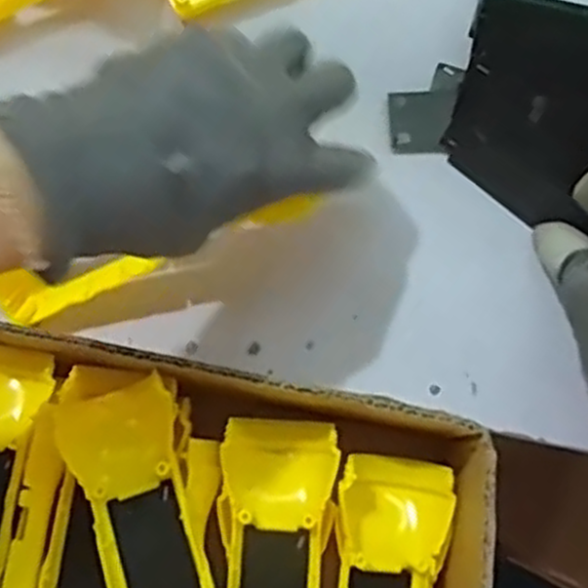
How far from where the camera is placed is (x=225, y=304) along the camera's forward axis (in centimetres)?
38.5

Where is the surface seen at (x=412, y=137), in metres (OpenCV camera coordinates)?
(0.061, -0.080, 0.392)

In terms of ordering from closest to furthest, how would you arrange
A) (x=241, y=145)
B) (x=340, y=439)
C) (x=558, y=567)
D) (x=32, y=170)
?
1. (x=32, y=170)
2. (x=241, y=145)
3. (x=340, y=439)
4. (x=558, y=567)

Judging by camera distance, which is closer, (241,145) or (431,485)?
(241,145)

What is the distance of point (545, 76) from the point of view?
0.38 metres

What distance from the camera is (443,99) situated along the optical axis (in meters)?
0.39

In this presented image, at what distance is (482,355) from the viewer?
378mm

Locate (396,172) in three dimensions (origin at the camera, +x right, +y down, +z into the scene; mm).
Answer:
(52, -62, 394)

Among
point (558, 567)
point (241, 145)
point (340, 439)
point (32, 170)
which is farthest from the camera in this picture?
point (558, 567)

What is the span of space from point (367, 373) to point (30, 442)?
15.9cm

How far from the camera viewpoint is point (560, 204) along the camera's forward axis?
367mm

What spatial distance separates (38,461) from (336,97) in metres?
0.21

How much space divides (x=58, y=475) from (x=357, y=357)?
0.482ft

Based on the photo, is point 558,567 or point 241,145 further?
point 558,567

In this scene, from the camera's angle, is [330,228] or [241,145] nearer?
[241,145]

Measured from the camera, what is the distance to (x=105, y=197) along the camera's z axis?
0.811 ft

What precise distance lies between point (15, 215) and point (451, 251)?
221 millimetres

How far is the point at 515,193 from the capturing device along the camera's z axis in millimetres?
376

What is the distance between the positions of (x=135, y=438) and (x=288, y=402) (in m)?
0.08

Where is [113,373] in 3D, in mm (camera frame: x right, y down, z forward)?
(-86, 37, 381)

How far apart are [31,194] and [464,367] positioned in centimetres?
22.5

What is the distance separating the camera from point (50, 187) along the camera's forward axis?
0.23m

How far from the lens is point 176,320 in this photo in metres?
0.38
